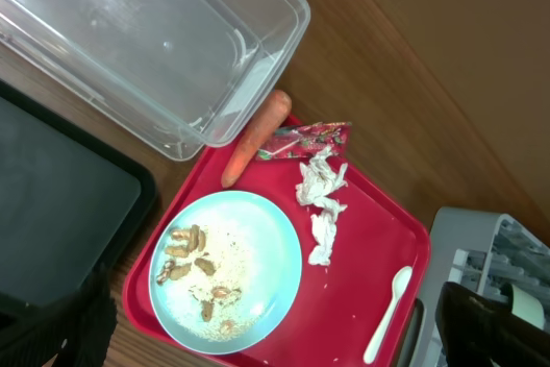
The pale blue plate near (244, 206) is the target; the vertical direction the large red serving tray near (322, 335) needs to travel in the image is up.
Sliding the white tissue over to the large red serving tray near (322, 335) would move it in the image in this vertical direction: down.
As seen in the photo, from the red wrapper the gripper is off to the left.
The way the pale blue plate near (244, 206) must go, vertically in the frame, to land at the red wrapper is up.
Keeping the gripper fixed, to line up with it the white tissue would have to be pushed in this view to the left.
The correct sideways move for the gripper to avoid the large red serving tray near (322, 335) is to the left.
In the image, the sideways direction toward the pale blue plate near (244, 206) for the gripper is left.
